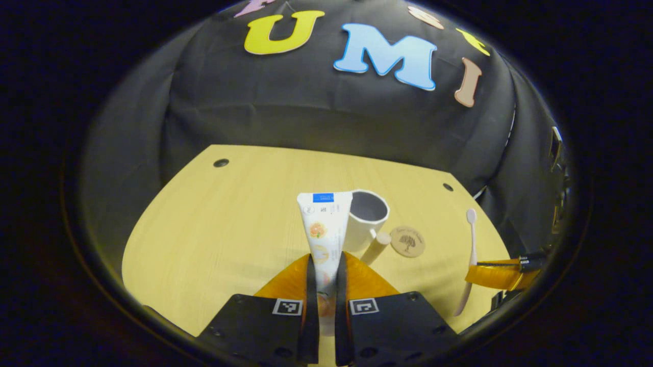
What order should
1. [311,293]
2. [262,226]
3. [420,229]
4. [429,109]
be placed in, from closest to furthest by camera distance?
1. [311,293]
2. [262,226]
3. [420,229]
4. [429,109]

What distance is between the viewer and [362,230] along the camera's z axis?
0.24m

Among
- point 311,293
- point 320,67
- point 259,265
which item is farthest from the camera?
point 320,67

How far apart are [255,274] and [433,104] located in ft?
2.60

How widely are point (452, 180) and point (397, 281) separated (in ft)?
2.17

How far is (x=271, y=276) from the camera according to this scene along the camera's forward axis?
0.708ft

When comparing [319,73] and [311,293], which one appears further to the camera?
[319,73]

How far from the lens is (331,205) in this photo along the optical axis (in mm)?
103

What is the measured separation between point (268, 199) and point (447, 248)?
46.8 centimetres

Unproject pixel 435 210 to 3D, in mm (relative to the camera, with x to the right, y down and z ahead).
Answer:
(337, 82, 416)

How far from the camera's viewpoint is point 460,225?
14.53 inches

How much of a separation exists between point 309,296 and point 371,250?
0.521 feet

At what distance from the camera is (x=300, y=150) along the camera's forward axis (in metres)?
0.61

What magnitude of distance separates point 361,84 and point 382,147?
0.29 m

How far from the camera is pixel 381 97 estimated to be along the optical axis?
1.565ft

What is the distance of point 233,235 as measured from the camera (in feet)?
0.87

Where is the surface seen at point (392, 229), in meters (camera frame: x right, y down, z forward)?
(0.150, 0.111, 0.338)

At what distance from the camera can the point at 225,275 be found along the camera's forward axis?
0.632ft

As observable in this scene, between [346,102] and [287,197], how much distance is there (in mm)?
418

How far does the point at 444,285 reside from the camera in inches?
8.25

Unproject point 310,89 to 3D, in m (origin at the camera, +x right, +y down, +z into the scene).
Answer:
(-0.056, -0.383, 0.474)

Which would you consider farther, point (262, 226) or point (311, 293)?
point (262, 226)

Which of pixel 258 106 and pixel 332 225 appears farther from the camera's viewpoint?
pixel 258 106
